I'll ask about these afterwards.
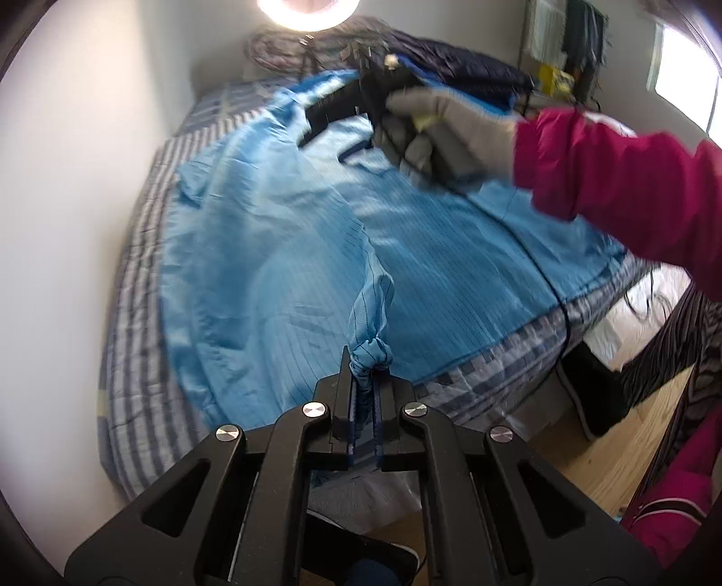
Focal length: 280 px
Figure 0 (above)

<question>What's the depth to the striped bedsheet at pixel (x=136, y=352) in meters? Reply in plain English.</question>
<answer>0.206 metres or so.</answer>
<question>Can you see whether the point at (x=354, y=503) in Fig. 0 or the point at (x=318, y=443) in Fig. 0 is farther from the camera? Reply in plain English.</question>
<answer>The point at (x=354, y=503) in Fig. 0 is further away.</answer>
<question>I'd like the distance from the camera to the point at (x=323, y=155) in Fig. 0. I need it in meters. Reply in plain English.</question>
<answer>0.396 metres from the camera.</answer>
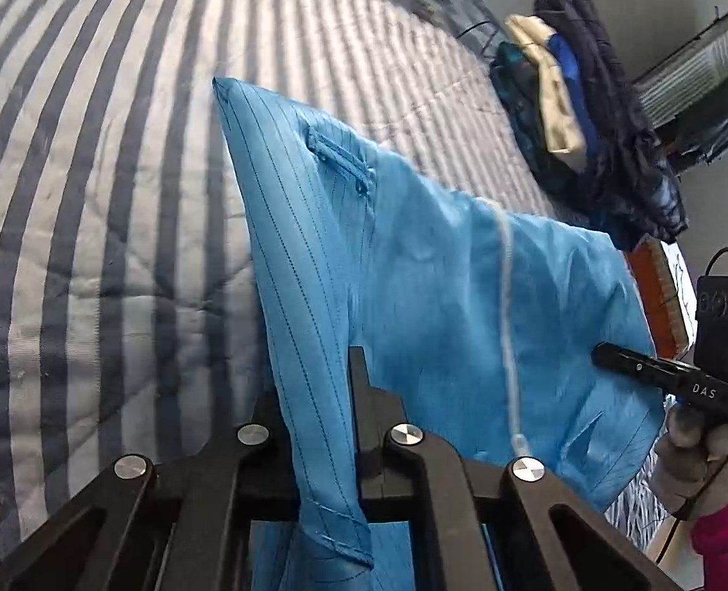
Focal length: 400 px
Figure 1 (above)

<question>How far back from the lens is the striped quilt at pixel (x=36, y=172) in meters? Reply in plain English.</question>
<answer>The camera is 0.113 metres from the striped quilt at pixel (x=36, y=172).</answer>
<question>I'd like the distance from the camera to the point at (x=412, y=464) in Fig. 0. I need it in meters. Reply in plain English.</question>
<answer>Looks like 0.062 metres.</answer>
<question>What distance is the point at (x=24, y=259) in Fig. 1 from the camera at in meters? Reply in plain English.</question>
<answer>About 0.103 metres from the camera.</answer>
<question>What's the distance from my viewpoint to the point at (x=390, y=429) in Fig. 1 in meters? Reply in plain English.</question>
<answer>It's roughly 0.083 metres from the lens.</answer>
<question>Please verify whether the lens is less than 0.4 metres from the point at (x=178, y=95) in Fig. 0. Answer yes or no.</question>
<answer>no</answer>
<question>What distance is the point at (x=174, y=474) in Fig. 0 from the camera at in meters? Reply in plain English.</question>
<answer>0.043 metres or so.</answer>
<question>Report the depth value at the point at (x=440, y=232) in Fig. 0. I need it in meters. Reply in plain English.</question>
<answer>The depth is 0.291 metres.</answer>
